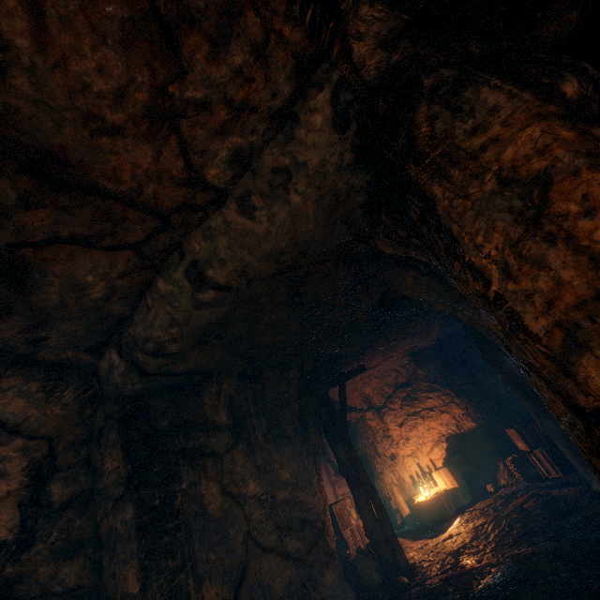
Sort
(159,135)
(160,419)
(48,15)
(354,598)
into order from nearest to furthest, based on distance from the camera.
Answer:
(48,15), (159,135), (160,419), (354,598)

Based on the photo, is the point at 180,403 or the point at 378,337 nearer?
the point at 180,403

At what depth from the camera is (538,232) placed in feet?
5.74

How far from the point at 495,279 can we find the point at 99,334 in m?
5.28

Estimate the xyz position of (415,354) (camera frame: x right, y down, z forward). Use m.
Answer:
(4.19, 1.99, 10.87)

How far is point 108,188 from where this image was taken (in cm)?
319

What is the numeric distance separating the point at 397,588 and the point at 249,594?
2796 mm

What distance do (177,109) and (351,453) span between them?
24.4 ft

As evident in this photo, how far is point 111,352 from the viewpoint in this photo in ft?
16.3

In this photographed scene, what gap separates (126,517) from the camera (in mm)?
4230

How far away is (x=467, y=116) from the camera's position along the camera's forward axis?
6.93ft

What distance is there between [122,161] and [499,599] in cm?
667

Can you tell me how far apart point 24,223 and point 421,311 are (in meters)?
7.70

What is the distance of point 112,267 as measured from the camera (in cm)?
393

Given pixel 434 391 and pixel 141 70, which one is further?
pixel 434 391

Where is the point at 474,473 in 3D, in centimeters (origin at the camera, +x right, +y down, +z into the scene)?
(561, 557, 962)

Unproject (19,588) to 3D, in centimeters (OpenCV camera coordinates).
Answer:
(-375, 385, 401)

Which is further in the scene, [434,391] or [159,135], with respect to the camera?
[434,391]

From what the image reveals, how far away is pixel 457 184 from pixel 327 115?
1595 millimetres

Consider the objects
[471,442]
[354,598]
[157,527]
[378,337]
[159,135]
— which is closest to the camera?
[159,135]

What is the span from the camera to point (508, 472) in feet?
28.8

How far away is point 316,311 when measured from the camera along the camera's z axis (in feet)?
18.1

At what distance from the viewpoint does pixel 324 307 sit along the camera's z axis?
5555 mm
